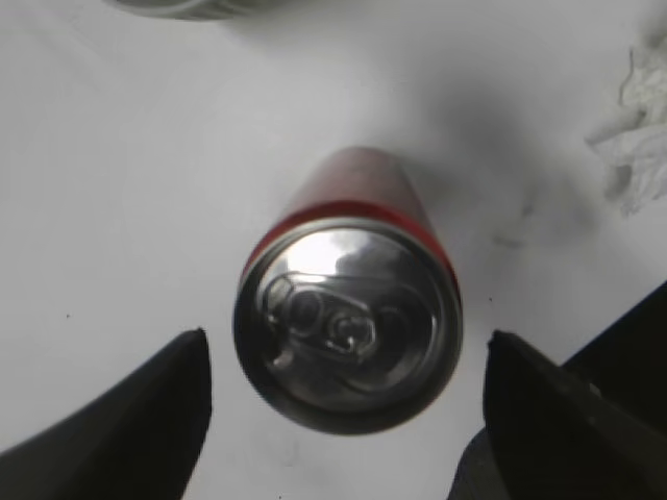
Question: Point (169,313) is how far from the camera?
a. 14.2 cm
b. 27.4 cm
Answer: b

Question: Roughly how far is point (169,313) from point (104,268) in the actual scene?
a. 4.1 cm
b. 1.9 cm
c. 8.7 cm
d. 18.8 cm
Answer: a

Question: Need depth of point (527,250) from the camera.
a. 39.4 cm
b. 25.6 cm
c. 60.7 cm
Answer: b

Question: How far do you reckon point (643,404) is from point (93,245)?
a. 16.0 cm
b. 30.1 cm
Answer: b

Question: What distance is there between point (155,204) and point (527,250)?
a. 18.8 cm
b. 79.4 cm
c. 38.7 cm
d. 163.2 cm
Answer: a

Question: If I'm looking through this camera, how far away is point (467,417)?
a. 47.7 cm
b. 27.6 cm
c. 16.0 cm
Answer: b

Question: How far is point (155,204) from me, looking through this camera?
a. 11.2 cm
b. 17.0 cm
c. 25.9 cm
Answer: c

